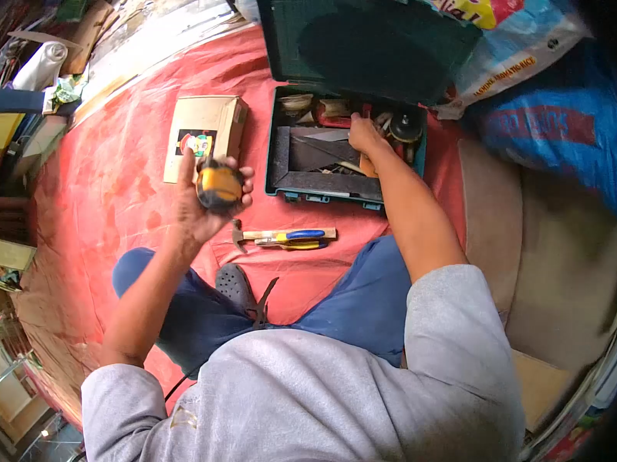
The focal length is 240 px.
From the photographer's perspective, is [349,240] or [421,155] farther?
[349,240]

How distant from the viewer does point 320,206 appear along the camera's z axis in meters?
0.66

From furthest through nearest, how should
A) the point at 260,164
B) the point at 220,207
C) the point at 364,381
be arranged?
the point at 260,164 > the point at 220,207 > the point at 364,381

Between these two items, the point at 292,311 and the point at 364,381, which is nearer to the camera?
the point at 364,381

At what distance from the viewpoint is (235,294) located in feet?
2.24

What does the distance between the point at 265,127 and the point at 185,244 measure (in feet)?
1.45

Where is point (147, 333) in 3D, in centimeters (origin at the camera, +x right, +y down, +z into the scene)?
(-24.7, 16.1, 28.2)

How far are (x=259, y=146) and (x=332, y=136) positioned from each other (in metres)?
0.21

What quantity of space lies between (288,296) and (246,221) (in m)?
0.27

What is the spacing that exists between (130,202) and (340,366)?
85.0cm

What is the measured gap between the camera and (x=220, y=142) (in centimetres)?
56.8

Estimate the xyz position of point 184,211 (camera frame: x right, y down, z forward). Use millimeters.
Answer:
(-177, -29, 308)

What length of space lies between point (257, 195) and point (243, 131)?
193mm

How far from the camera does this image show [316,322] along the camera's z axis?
0.44 metres

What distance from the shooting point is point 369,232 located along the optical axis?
66.2 cm

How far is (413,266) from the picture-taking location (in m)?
0.28

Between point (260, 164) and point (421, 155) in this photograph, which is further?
point (260, 164)

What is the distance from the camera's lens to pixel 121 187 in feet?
2.19

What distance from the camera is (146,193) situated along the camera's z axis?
680 millimetres

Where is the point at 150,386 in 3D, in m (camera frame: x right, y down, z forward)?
(-0.204, 0.209, 0.211)

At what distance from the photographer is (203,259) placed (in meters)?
0.72

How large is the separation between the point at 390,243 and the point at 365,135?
233mm

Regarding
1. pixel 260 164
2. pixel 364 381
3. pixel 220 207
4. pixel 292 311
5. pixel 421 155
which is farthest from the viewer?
pixel 292 311
